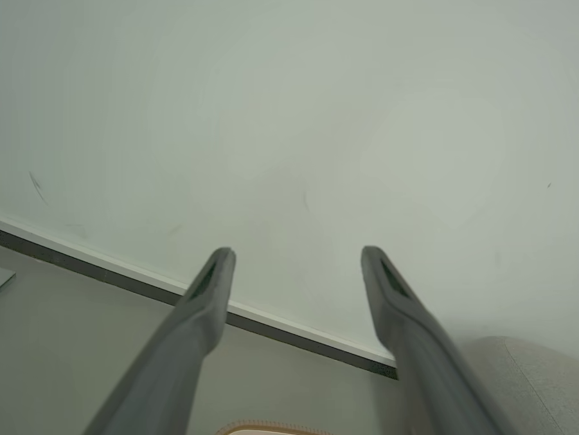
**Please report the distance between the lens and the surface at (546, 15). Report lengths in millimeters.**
451 millimeters.

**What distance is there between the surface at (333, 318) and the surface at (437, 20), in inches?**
23.9 inches.

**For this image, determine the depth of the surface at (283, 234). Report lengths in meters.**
0.631 meters.

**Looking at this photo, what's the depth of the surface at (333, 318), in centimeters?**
73.9 centimeters.

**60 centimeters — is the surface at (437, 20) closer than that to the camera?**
Yes.

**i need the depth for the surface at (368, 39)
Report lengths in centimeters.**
47.5 centimeters.

